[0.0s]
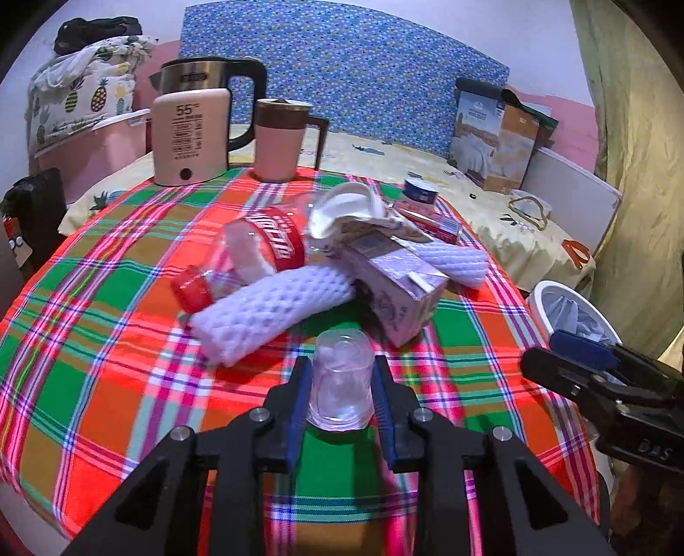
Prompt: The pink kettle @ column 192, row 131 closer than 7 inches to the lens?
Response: no

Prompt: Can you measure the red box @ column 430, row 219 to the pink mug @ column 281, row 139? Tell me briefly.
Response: My estimate is 10 inches.

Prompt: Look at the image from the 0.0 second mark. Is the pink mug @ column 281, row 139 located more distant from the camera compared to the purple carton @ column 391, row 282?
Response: yes

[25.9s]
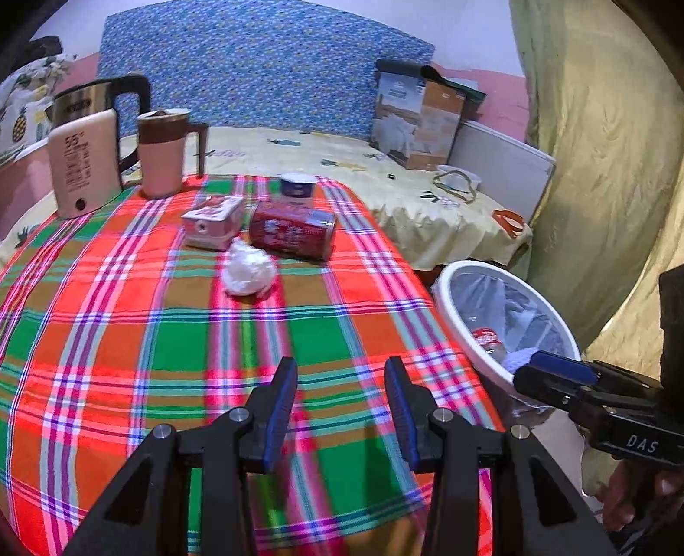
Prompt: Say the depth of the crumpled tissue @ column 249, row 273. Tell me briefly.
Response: I'd estimate 8 inches.

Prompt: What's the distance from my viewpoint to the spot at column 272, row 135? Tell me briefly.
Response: Somewhere near 47 inches.

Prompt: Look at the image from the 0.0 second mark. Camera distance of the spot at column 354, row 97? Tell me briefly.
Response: I'd say 48 inches.

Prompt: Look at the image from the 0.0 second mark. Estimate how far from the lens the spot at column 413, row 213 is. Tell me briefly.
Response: Depth: 11 inches.

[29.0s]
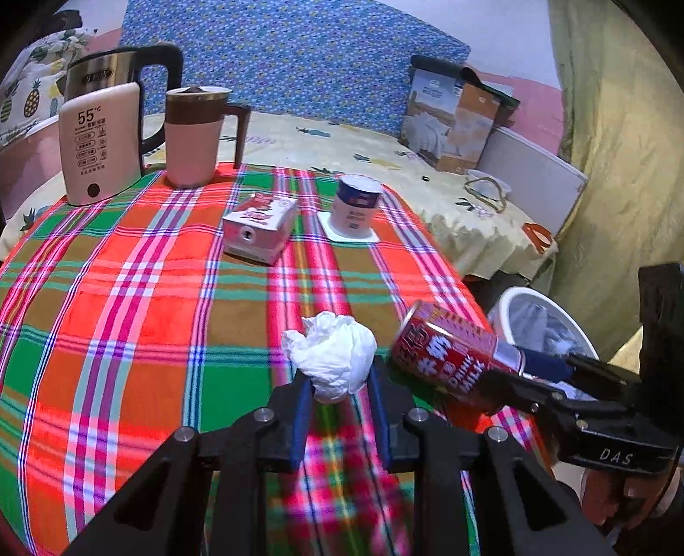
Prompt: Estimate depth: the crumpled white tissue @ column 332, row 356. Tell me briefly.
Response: 4 inches from the camera.

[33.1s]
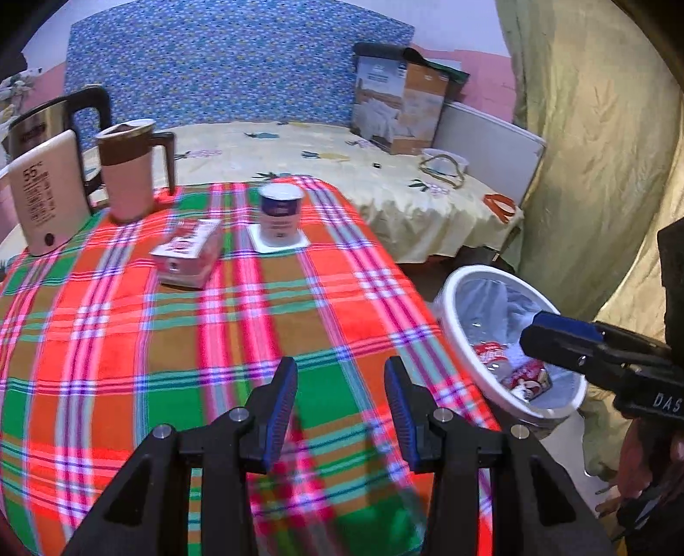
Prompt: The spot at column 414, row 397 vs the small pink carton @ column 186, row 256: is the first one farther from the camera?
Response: no

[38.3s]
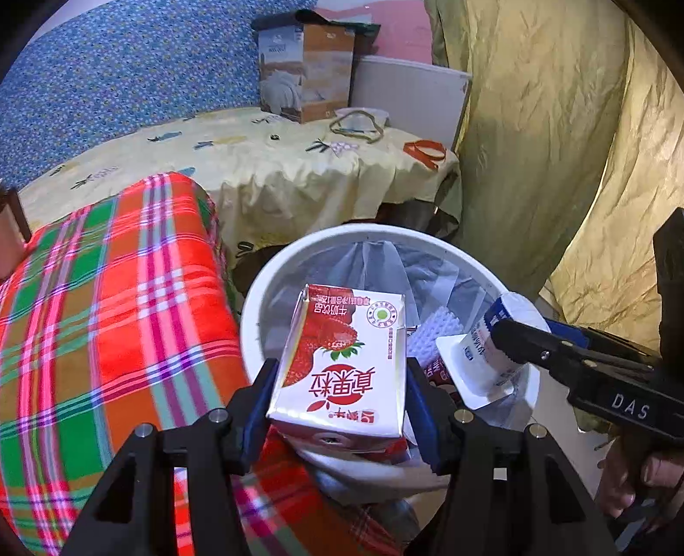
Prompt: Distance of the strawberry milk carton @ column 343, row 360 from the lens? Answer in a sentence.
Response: The camera is 4 inches from the strawberry milk carton @ column 343, row 360.

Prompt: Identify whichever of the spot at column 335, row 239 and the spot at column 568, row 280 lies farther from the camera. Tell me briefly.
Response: The spot at column 568, row 280 is further away.

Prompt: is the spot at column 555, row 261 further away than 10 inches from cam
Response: yes

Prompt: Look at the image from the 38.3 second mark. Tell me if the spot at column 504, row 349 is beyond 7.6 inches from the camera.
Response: no

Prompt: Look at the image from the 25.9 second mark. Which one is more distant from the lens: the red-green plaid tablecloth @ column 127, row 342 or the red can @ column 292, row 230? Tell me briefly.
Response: The red can.

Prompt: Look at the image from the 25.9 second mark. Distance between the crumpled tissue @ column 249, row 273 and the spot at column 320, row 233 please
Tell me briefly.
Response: It comes to 3 inches.

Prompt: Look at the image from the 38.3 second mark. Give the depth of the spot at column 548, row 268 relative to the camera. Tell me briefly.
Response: Maybe 30 inches.

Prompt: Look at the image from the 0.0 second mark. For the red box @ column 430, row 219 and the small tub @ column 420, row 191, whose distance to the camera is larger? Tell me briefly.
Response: The small tub is further.

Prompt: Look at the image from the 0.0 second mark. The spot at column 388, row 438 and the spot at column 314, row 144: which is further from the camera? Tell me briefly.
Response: The spot at column 314, row 144 is deeper.

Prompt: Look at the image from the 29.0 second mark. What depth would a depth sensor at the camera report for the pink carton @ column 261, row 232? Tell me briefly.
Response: 8 inches, roughly.

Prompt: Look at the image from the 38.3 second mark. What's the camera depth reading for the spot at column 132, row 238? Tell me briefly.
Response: Around 9 inches.

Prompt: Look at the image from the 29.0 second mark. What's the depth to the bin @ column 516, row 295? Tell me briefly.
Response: I'd say 12 inches.

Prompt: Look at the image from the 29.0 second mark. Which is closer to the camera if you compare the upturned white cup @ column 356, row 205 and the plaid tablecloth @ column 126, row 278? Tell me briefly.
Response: The plaid tablecloth, I think.

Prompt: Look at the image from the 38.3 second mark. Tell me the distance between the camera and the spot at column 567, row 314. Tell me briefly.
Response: It's 28 inches away.

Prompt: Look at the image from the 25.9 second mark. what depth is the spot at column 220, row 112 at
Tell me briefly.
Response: That's 43 inches.

